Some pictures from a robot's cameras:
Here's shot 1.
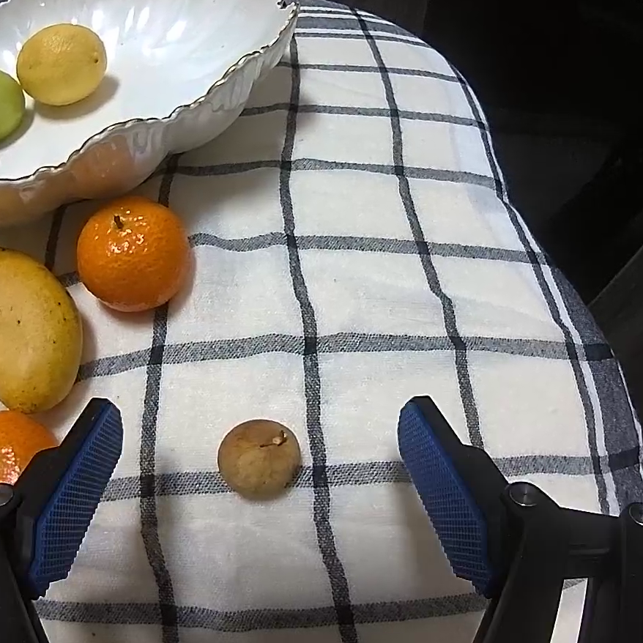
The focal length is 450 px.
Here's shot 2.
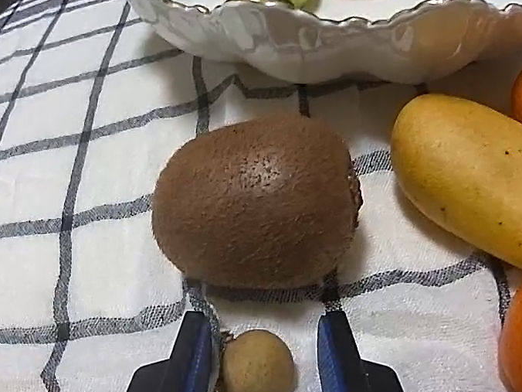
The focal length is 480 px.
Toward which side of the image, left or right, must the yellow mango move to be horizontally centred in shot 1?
right
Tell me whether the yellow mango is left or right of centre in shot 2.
right
